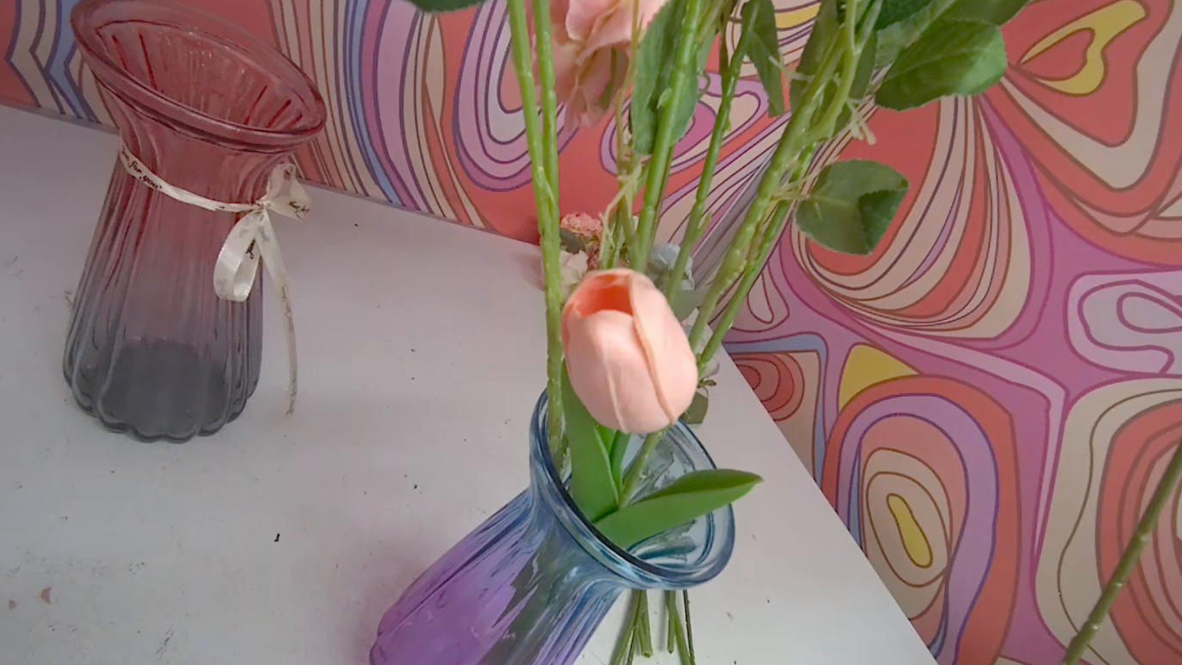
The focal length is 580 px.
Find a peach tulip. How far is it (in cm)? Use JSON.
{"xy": [632, 366], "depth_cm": 14.6}
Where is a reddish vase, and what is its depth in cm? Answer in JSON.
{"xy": [149, 366], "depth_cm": 32.8}
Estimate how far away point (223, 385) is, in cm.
36.5
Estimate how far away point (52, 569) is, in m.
0.299
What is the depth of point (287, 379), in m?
0.449
